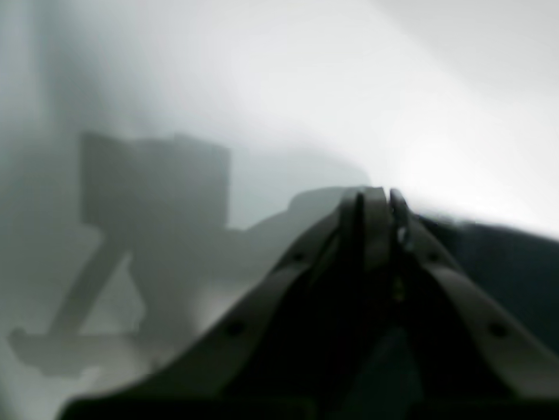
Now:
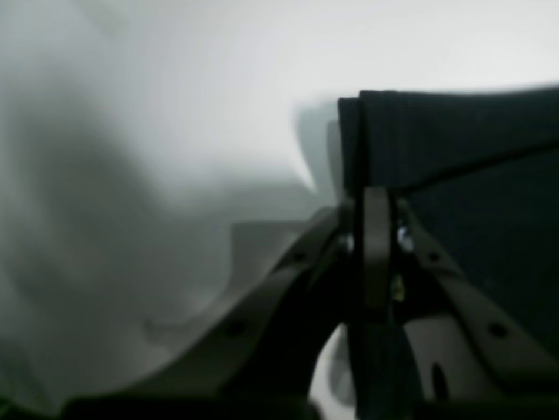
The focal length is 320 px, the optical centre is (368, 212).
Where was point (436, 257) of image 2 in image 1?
on the gripper
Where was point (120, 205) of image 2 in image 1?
out of view
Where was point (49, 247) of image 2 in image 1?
out of view
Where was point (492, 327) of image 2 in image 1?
on the gripper
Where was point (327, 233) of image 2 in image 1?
on the gripper
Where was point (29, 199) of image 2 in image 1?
out of view
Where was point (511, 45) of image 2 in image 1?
out of view
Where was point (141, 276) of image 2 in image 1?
out of view
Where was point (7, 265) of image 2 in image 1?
out of view
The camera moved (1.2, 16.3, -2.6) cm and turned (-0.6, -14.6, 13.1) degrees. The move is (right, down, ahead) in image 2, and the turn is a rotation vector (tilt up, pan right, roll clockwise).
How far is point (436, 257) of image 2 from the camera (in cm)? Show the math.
Match in image 1: it moves with the camera, so can't triangulate
Depth by eye ≈ 8.7 cm
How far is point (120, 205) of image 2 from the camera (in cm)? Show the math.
Match in image 1: out of view, so can't triangulate
Depth by eye ≈ 18.7 cm
